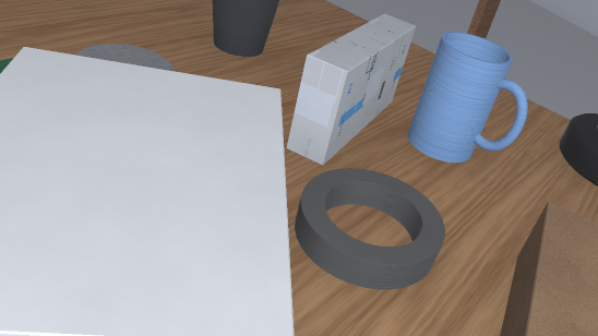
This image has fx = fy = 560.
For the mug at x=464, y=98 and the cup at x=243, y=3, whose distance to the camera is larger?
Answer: The cup.
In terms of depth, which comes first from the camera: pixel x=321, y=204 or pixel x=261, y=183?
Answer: Pixel x=261, y=183.
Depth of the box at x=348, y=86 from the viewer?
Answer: 46.8 cm.
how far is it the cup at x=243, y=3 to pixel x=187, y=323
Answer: 44.5 cm.
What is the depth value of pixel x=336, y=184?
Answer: 43.8 cm.
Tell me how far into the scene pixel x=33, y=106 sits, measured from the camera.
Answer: 34.1 cm.
